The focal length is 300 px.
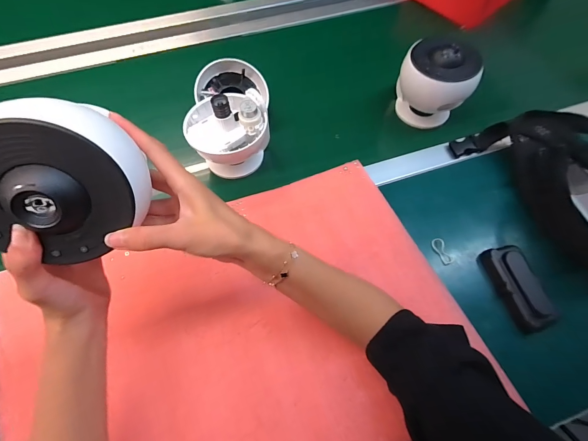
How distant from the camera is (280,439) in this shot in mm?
320

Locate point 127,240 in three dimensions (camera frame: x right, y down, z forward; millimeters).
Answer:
(-121, 14, 220)

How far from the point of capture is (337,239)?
429 mm

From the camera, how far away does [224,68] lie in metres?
0.52

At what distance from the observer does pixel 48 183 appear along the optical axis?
0.19 meters

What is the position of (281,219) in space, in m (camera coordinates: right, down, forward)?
(-0.019, -0.001, 0.451)

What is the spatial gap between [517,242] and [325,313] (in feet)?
1.11

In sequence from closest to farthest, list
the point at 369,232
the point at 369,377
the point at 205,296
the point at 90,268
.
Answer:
the point at 90,268 → the point at 369,377 → the point at 205,296 → the point at 369,232

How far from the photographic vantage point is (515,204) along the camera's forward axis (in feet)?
1.48

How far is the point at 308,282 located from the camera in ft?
0.92

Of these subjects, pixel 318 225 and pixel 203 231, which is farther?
pixel 318 225

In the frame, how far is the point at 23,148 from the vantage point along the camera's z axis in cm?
18.7

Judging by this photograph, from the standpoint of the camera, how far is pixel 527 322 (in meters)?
0.37

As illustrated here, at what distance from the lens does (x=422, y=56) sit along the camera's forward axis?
473 millimetres

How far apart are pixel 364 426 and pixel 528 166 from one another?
16.79 inches

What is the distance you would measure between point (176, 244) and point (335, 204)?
26.9 cm

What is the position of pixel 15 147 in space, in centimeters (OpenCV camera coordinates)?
(-17.0, -4.5, 18.5)

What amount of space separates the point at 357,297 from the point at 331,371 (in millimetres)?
115

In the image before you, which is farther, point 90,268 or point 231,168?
point 231,168

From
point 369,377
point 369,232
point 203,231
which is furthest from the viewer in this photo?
point 369,232

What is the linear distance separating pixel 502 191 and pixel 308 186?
299 millimetres

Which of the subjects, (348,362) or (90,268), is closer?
(90,268)

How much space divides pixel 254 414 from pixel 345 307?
0.528 ft
